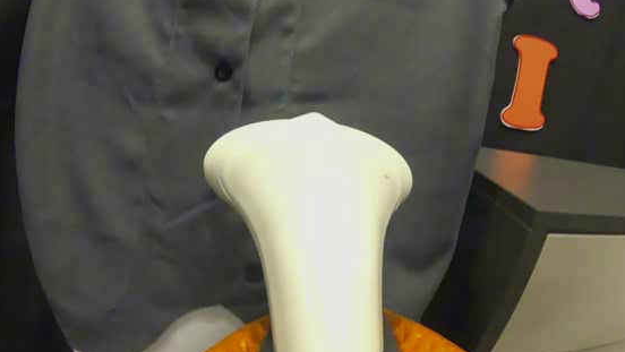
- What is the distance between the camera and the garment steamer at <318, 274>, in m? Leave out the unit.
= 0.114
- Can you tell if point <129, 280> is closer to the camera than the grey cabinet at <618, 274>?
= nope
- How far is the grey button-up shirt at <267, 70> from where the picture was taken, in m? Leave out the unit.
= 0.270
